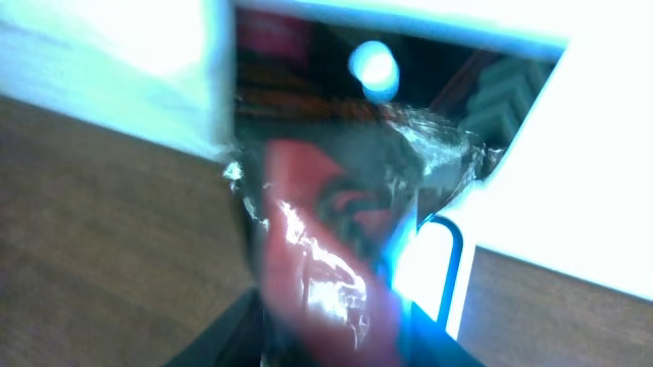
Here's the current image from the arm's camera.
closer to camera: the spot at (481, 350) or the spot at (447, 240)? spot at (447, 240)
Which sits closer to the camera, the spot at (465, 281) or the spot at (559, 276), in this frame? spot at (465, 281)
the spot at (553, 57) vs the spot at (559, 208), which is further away spot at (559, 208)
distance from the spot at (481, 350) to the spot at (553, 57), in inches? 8.2
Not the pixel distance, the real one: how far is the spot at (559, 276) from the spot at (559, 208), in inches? 3.3
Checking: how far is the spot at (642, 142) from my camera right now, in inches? 6.7
